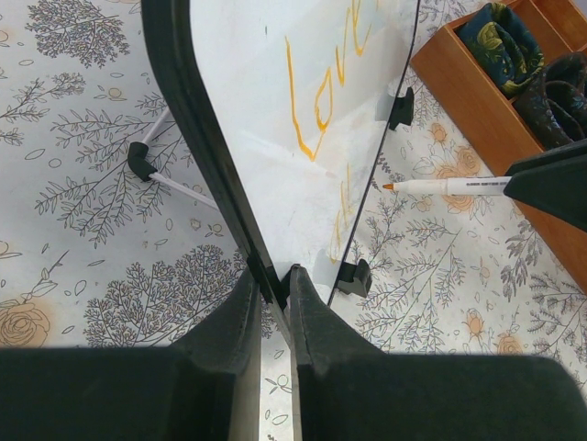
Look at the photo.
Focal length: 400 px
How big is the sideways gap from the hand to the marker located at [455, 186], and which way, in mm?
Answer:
Close to 95 millimeters right.
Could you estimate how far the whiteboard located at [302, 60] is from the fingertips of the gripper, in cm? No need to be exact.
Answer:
8 centimeters away.
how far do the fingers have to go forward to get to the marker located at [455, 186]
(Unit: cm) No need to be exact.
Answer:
7 centimeters more.
